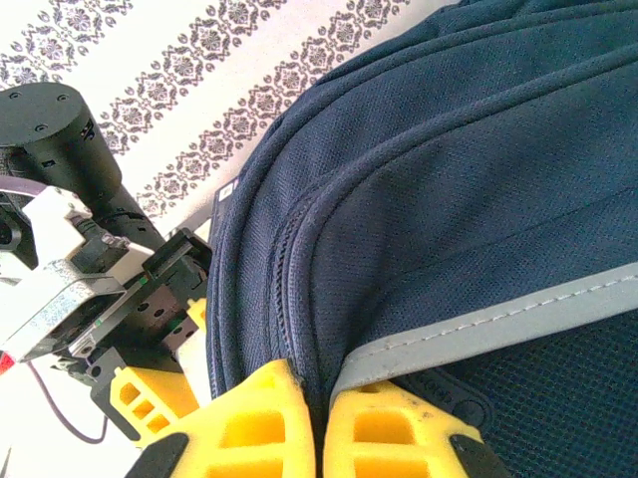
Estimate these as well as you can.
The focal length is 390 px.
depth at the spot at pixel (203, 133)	700 mm
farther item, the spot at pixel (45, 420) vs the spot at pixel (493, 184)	the spot at pixel (45, 420)
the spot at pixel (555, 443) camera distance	108 mm
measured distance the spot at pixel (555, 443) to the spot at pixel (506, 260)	53 mm
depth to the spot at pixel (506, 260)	105 mm
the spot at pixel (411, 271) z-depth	112 mm
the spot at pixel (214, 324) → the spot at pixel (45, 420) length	790 mm
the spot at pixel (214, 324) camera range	108 mm
